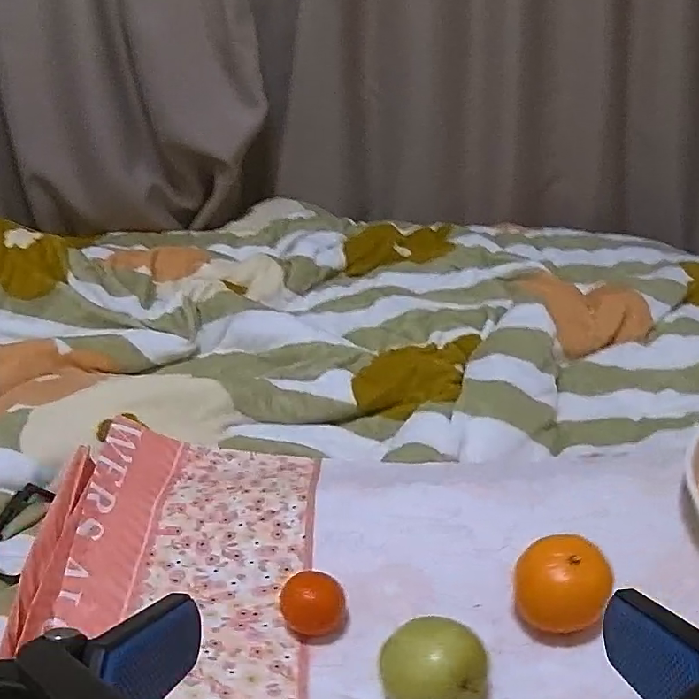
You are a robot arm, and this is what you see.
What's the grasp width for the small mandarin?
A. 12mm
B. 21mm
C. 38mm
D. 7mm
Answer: C. 38mm
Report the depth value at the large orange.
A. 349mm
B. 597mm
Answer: A. 349mm
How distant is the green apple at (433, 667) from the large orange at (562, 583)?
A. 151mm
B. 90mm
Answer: B. 90mm
